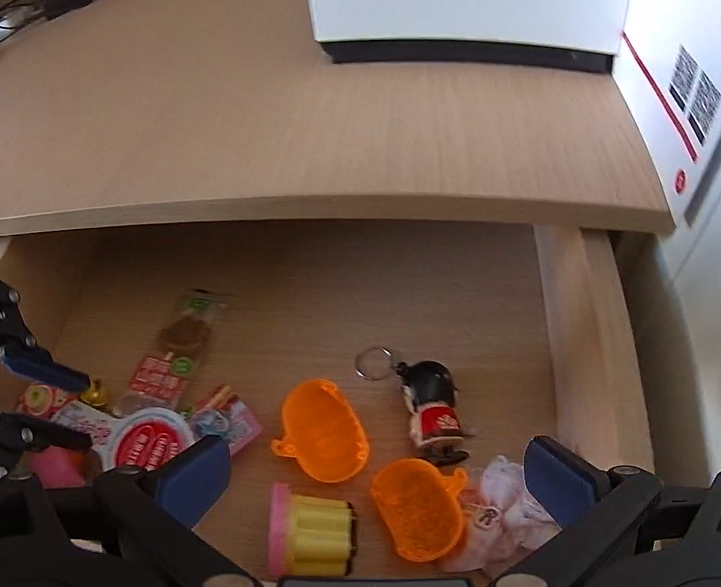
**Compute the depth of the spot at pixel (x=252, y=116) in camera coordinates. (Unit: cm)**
26.2 centimetres

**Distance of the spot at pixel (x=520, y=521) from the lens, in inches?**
8.5 inches

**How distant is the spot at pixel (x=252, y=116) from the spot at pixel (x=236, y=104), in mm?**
20 millimetres

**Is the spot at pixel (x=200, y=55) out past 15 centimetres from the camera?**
yes

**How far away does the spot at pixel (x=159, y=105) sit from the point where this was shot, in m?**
0.288 metres

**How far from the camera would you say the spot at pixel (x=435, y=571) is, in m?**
0.227 metres

